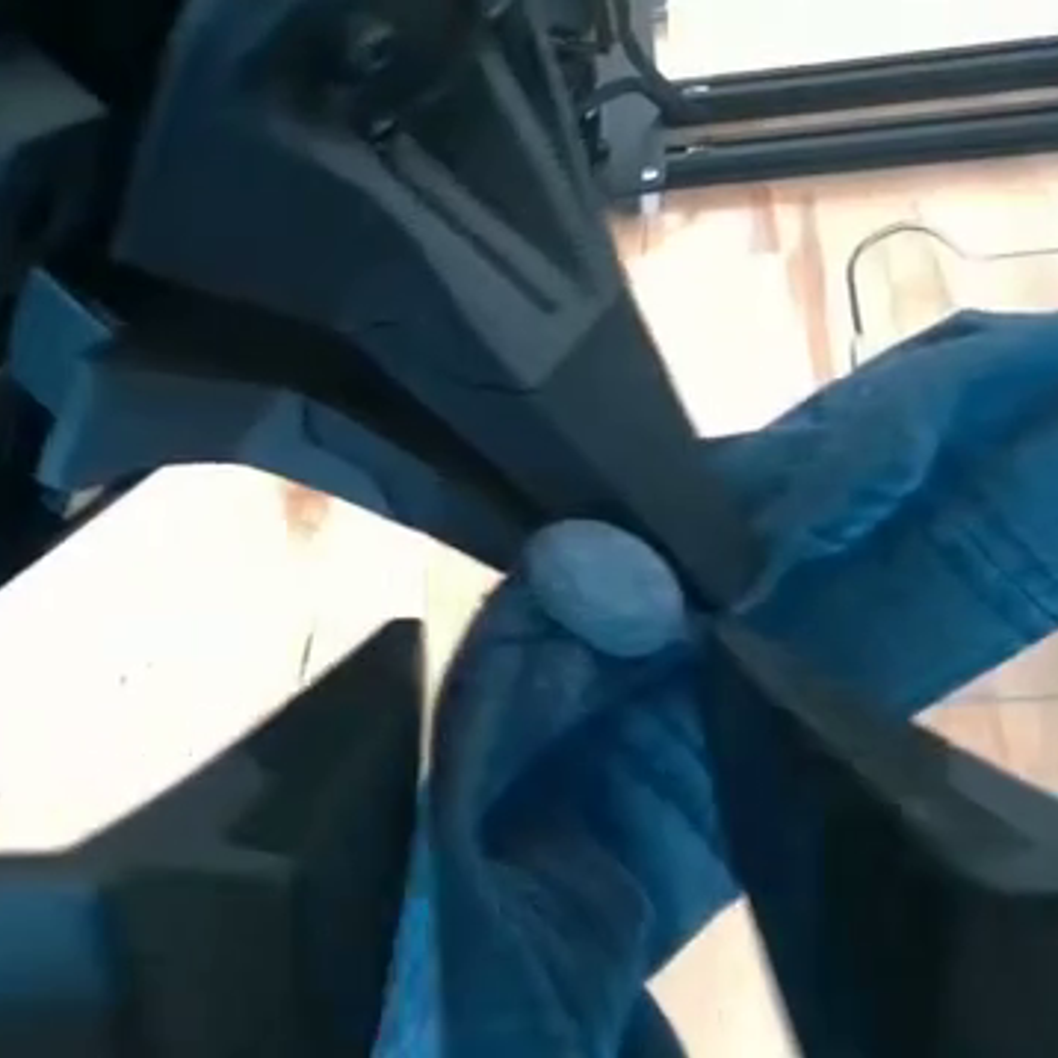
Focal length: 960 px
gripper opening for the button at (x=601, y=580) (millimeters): 12
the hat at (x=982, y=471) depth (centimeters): 11
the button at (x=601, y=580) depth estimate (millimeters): 98
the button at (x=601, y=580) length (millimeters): 18
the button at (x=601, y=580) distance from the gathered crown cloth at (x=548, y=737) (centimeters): 2
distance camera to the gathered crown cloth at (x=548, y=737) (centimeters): 10
